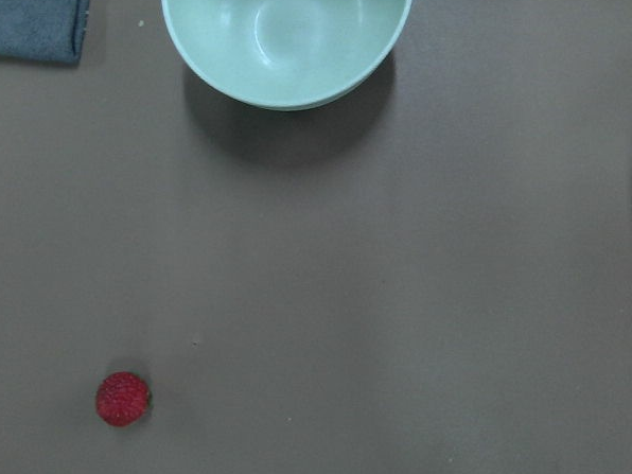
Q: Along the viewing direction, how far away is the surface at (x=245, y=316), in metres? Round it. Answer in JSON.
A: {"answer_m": 0.31}
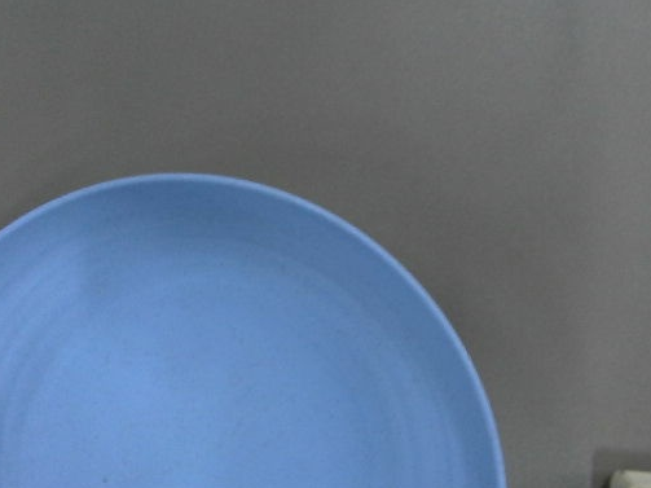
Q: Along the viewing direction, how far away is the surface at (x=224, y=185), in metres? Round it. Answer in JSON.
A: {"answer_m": 0.21}
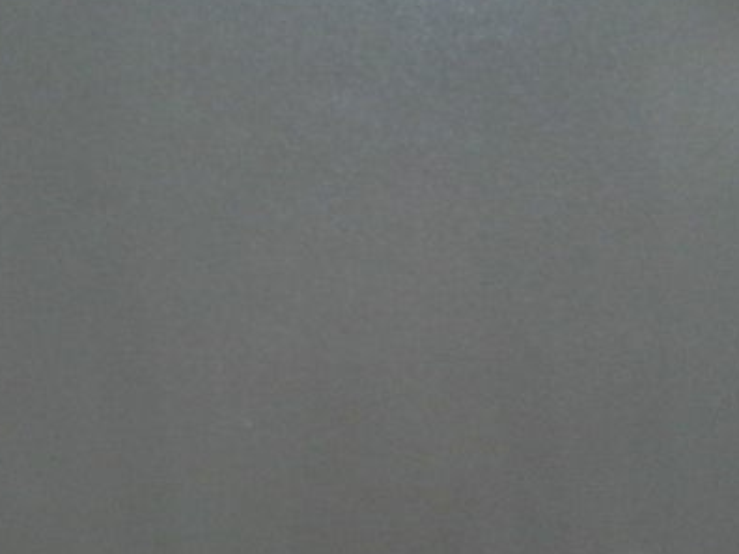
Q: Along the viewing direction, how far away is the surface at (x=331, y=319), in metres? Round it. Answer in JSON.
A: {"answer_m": 0.16}
